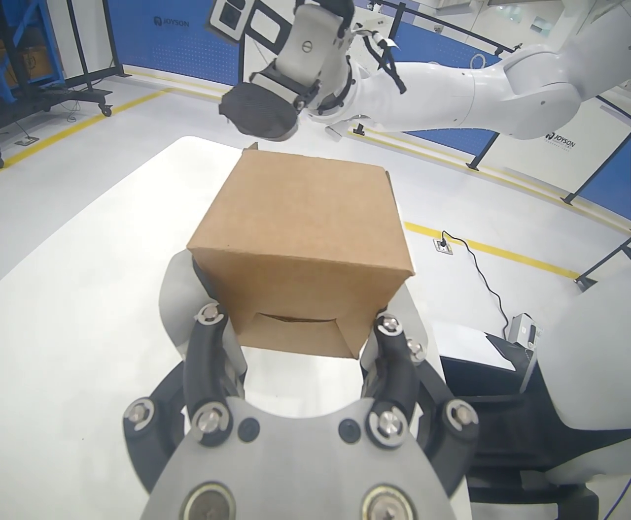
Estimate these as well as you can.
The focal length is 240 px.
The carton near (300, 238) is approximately 8.1 centimeters in width.
